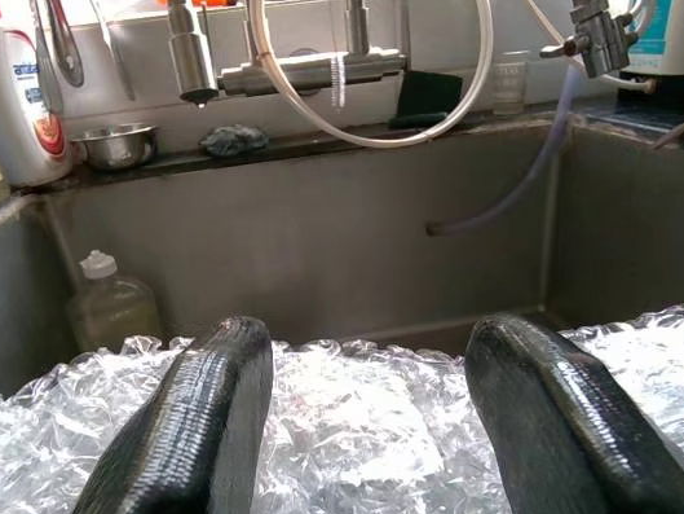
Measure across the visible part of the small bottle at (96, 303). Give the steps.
True size: about 7.5 cm
Edges: (68, 313), (146, 287)
Size in pixels = sqrt((146 - 68)^2 + (313 - 287)^2) = 82 px
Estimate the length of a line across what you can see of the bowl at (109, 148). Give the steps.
True size: about 7.5 cm
Edges: (80, 154), (155, 141)
Size in pixels = sqrt((155 - 80)^2 + (154 - 141)^2) = 76 px
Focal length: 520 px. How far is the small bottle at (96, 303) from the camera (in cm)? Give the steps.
Depth = focal length * true size / size in pixels = 520 * 7.5 / 82 = 47.6 cm
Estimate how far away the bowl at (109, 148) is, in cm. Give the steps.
Depth = focal length * true size / size in pixels = 520 * 7.5 / 76 = 51.3 cm
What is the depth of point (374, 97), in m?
0.548
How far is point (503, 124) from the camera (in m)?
0.529
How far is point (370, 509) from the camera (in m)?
0.109
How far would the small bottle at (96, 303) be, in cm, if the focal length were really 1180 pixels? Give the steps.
Depth = focal length * true size / size in pixels = 1180 * 7.5 / 82 = 107.9 cm
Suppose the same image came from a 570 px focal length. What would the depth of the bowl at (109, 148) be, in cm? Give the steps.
Depth = focal length * true size / size in pixels = 570 * 7.5 / 76 = 56.2 cm
